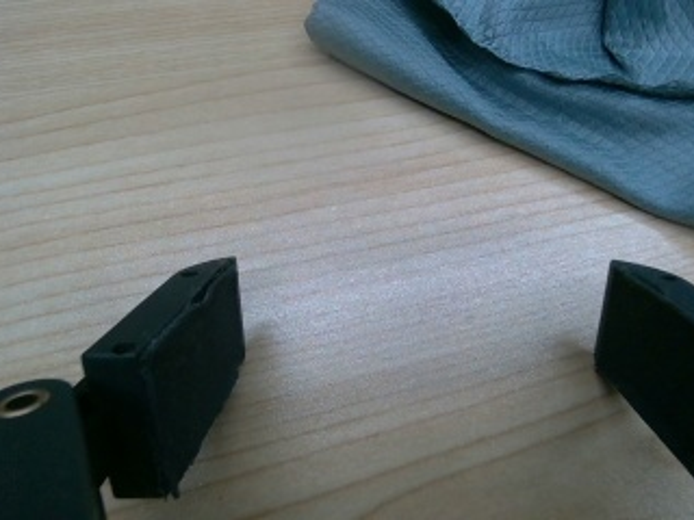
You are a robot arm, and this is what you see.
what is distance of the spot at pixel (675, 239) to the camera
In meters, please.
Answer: 0.111 m from the camera.
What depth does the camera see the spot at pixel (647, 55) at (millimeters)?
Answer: The camera is 137 mm from the spot at pixel (647, 55).
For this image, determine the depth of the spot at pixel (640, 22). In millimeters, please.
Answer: That's 136 mm.
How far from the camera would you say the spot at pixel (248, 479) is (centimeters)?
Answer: 9.1 cm.
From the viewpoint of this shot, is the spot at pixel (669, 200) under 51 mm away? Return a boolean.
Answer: False
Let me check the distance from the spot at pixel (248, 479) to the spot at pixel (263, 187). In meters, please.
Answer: About 0.070 m.
